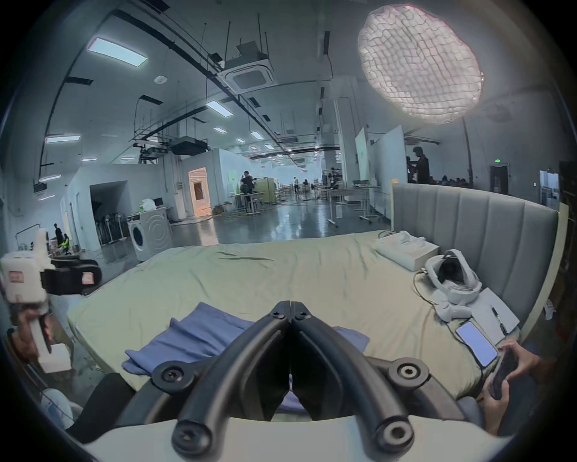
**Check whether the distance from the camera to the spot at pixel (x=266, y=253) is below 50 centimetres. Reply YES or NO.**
NO

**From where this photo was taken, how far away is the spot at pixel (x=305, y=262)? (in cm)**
Roughly 85.6 centimetres from the viewpoint.

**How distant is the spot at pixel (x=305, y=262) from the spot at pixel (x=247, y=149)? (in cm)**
Around 792.1 centimetres, point to point.

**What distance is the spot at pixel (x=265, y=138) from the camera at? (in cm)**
The depth is 704.2 centimetres.

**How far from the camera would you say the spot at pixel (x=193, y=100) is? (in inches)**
The camera is 141.9 inches from the spot at pixel (x=193, y=100).

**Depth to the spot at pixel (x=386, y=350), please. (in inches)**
Close to 12.1 inches.

